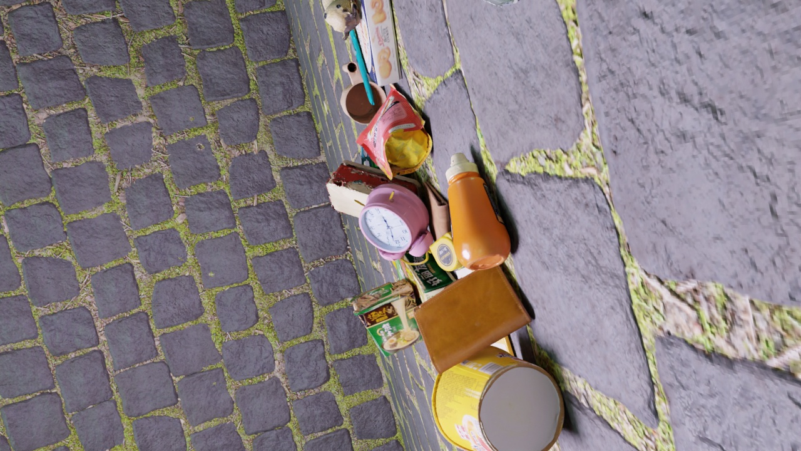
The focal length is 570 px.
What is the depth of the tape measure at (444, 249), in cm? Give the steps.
Edges: (440, 237), (453, 271)
Physical size parallel to the image plane ≈ 5.7 cm
Apparent size = √((453 - 440)² + (271 - 237)²) = 36 px
Depth = focal length · physical size / apparent size = 570 · 5.7 / 36 = 90.2 cm
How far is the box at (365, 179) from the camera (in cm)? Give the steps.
Edges: (333, 171), (421, 196)
Physical size parallel to the image plane ≈ 16.9 cm
Apparent size = √((421 - 333)² + (196 - 171)²) = 91 px
Depth = focal length · physical size / apparent size = 570 · 16.9 / 91 = 105.9 cm
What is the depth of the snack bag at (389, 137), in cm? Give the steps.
Edges: (374, 114), (423, 163)
Physical size parallel to the image plane ≈ 11.6 cm
Apparent size = √((423 - 374)² + (163 - 114)²) = 69 px
Depth = focal length · physical size / apparent size = 570 · 11.6 / 69 = 95.8 cm
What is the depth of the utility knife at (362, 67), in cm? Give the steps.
Edges: (351, 30), (373, 105)
Physical size parallel to the image plane ≈ 14.0 cm
Apparent size = √((373 - 351)² + (105 - 30)²) = 78 px
Depth = focal length · physical size / apparent size = 570 · 14.0 / 78 = 102.3 cm
